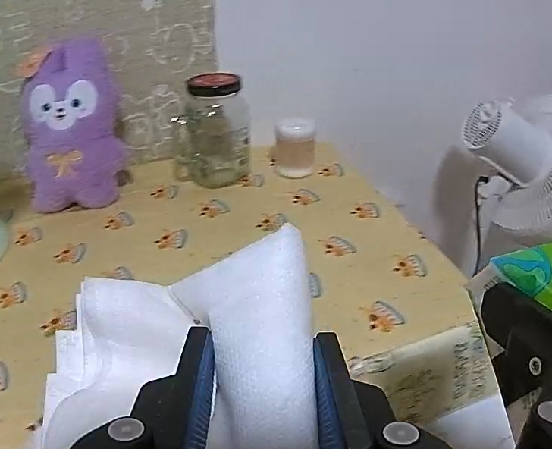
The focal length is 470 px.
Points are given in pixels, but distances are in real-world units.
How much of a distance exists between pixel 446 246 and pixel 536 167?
14.02 inches

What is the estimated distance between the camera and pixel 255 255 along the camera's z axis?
0.420 ft

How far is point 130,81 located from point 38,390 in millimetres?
452

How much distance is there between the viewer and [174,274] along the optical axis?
46.8 cm

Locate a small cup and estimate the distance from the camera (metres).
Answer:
(296, 148), 0.634 metres

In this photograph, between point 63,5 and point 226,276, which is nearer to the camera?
point 226,276

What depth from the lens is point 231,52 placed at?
2.147 feet

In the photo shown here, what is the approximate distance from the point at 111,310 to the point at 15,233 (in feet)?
1.596

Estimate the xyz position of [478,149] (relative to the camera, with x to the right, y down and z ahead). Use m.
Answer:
(0.328, -0.121, 0.702)

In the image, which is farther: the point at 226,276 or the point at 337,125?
the point at 337,125

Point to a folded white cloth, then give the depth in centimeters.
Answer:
(253, 360), 11.4 centimeters

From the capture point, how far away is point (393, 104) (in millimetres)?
789

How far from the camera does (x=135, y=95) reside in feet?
2.094

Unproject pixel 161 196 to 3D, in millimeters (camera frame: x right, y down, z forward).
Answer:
(-152, -38, 608)

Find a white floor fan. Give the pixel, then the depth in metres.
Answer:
(541,163), 0.700 metres

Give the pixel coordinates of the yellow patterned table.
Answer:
(120, 249)

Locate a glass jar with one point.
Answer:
[214,140]

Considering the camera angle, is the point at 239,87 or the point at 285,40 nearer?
the point at 239,87

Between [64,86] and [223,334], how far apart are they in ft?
1.730

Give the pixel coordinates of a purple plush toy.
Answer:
[73,140]

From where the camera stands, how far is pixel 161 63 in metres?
0.628

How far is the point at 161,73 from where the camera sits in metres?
0.636

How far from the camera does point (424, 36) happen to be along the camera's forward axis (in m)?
0.740
